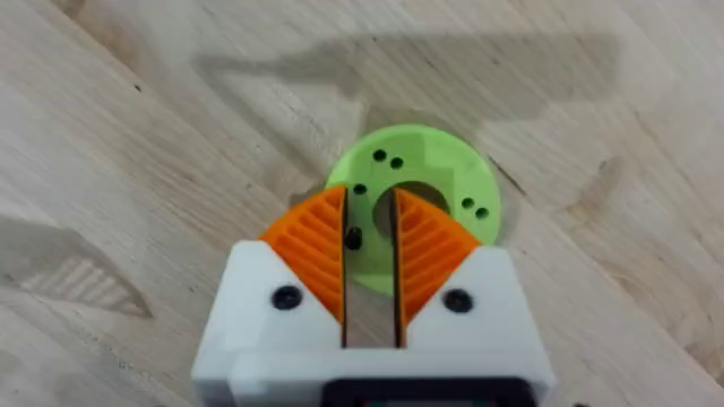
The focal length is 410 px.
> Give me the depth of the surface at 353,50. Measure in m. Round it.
0.21
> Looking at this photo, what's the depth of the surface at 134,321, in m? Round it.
0.23
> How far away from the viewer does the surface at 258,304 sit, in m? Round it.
0.12
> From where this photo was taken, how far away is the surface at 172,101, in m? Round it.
0.21
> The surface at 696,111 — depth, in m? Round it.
0.21
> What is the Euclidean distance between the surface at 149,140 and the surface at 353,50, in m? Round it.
0.11
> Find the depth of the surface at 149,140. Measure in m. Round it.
0.21
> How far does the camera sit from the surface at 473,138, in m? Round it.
0.22
